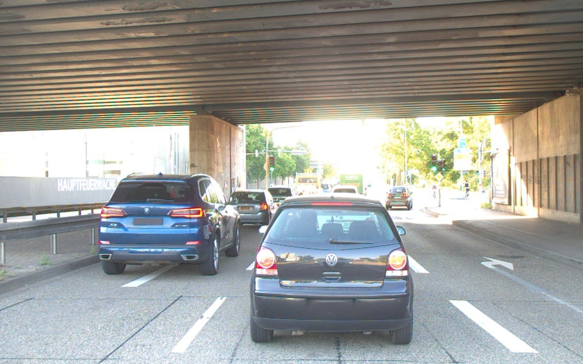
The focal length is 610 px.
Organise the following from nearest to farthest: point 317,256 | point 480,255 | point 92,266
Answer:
point 317,256, point 92,266, point 480,255

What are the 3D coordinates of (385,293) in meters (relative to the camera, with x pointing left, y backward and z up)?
(-0.85, -5.47, -0.96)

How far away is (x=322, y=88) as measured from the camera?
2358 cm

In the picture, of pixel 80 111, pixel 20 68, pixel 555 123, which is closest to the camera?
pixel 20 68

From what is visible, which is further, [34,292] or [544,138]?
[544,138]

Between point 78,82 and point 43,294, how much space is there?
1409cm

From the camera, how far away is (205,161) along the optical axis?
1173 inches

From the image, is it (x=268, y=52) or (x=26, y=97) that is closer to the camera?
(x=268, y=52)

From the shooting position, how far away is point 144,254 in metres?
9.81

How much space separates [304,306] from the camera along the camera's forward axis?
547 cm

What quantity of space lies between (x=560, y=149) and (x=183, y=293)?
18776 millimetres

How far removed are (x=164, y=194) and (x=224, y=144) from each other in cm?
2262

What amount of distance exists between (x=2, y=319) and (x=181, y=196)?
350 centimetres

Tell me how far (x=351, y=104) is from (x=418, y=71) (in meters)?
8.46

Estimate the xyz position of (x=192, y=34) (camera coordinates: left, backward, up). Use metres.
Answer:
(2.41, -14.97, 3.41)

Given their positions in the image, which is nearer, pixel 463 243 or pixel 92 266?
pixel 92 266

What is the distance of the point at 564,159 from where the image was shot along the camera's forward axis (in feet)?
74.2

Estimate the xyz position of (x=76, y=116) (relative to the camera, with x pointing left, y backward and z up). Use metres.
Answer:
(11.48, -33.33, 3.34)

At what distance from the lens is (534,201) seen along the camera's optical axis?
26697 mm

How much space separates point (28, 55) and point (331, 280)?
14.5 meters

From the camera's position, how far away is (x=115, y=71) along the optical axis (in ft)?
64.7

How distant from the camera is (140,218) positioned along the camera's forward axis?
991 cm

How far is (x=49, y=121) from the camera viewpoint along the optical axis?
34.8 metres
